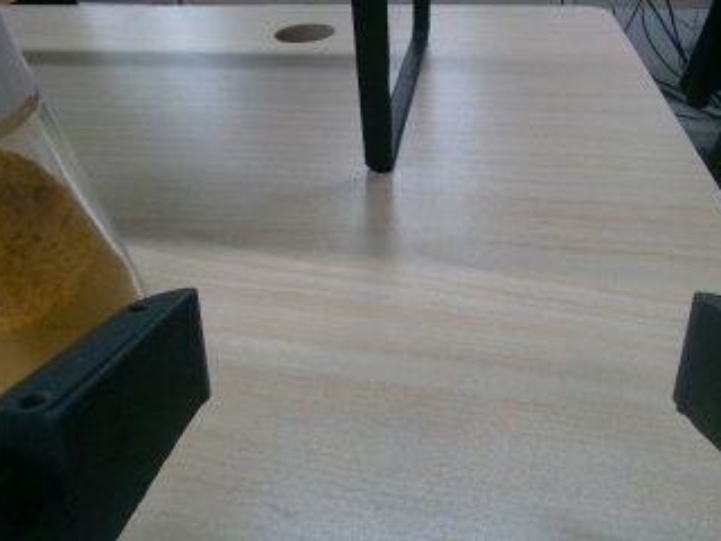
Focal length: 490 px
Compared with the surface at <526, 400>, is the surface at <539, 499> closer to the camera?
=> yes
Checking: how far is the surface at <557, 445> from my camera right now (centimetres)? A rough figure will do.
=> around 13 centimetres
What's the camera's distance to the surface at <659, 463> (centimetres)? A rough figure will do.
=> around 13 centimetres
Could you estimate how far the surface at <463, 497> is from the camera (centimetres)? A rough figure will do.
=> around 13 centimetres
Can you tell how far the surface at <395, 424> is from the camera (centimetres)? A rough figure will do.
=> around 14 centimetres
